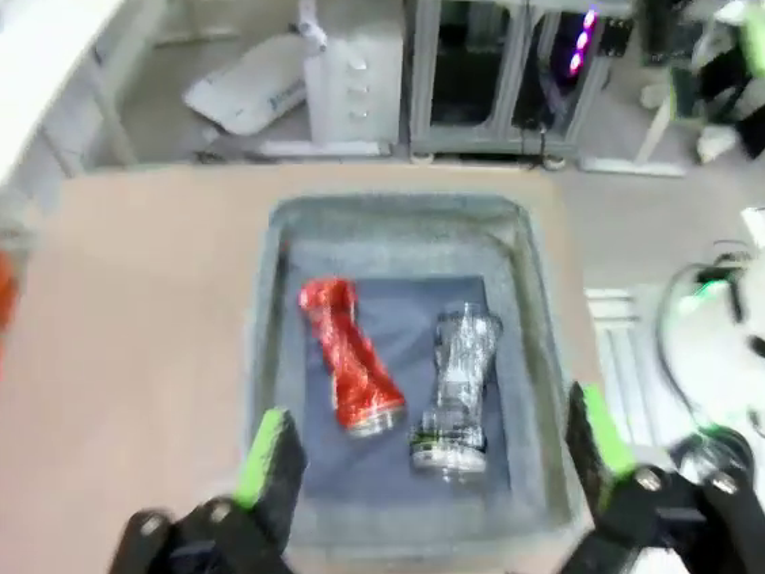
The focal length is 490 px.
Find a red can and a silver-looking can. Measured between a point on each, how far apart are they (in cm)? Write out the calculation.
Red can: at (349, 356), depth ≈ 36.3 cm
Silver-looking can: at (461, 383), depth ≈ 36.9 cm
Gap across the image ≈ 8.8 cm
Depth gap = 36.9 − 36.3 = 0.6 cm
Total distance = √(gap across the image² + depth gap²) = √(8.8² + 0.6²) = 8.8 cm
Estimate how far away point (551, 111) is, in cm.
163.8
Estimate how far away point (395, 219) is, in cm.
43.0
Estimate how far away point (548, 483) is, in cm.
35.1
